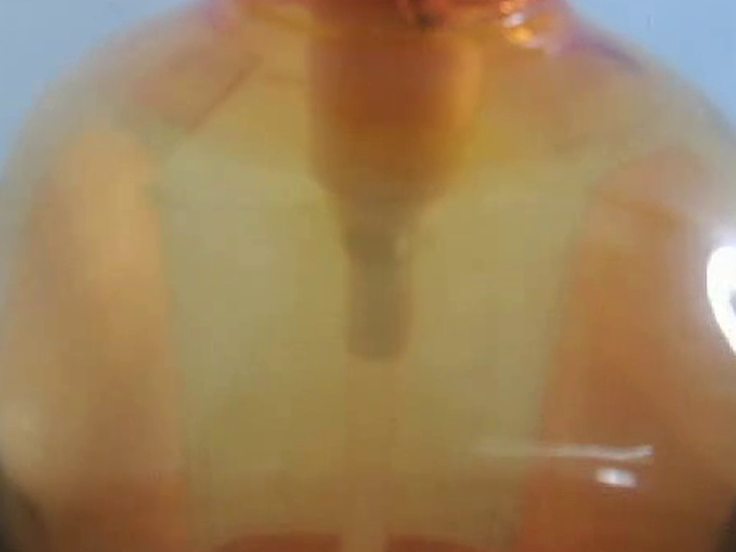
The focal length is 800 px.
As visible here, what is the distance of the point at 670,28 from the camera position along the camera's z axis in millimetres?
479

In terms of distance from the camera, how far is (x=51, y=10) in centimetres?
41.4

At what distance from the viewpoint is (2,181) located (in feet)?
1.53

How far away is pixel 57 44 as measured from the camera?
0.42m

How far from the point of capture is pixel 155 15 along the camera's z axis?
0.42 m

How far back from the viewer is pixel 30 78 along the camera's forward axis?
0.43 metres
